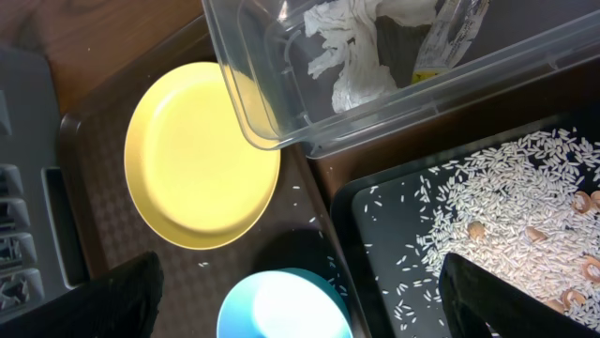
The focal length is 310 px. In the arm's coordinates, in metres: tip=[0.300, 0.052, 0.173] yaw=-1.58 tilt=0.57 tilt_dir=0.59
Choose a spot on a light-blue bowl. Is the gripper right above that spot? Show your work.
Light-blue bowl: pixel (284, 303)
Spot straight below the gripper: (367, 215)
Offset right in the picture ≈ -0.077 m
Offset up in the picture ≈ -0.088 m
Picture right, in the arm's axes = (cos(yaw), sin(yaw)) = (cos(-1.58), sin(-1.58)) = (-0.009, -1.000)
Picture up, in the arm's axes = (-sin(yaw), cos(yaw)) = (1.000, -0.009)
Move = offset right × picture right + offset up × picture up = -0.077 × (-0.009, -1.000) + (-0.088) × (1.000, -0.009) = (-0.087, 0.078) m
Goal = tip + move = (0.300, 0.052) + (-0.087, 0.078) = (0.213, 0.130) m
Length of the move = √((-0.087)² + 0.078²) = 0.117 m
Lined up (within 0.02 m)? 0.117 ≥ 0.02, so no
